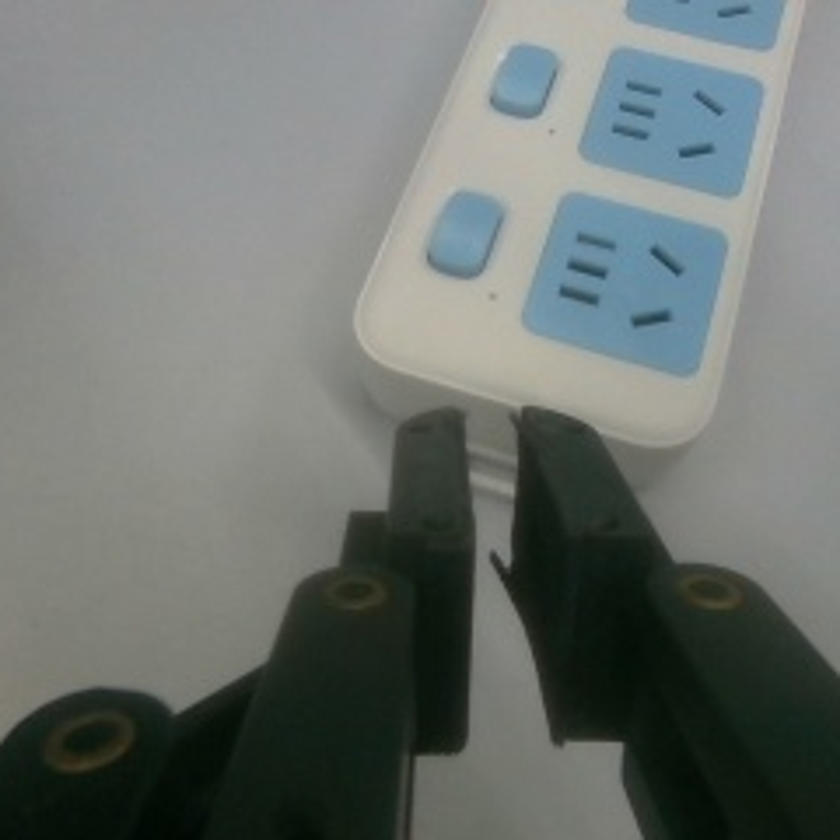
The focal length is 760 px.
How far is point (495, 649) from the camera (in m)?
0.15
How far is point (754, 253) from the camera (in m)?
0.19
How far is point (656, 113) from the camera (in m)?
0.16
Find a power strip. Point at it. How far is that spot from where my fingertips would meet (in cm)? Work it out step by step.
Where the fingertips would meet: at (482, 463), depth ≈ 11.2 cm
Power strip: at (554, 288), depth ≈ 14.9 cm
Ahead = object depth - fingertip depth = 14.9 - 11.2 = 3.7 cm
Right of the fingertips ≈ 1.7 cm
Down from the fingertips ≈ -3.2 cm
Total distance = √(ahead² + right² + down²) = √(3.7² + 1.7² + (-3.2)²) = 5.2 cm
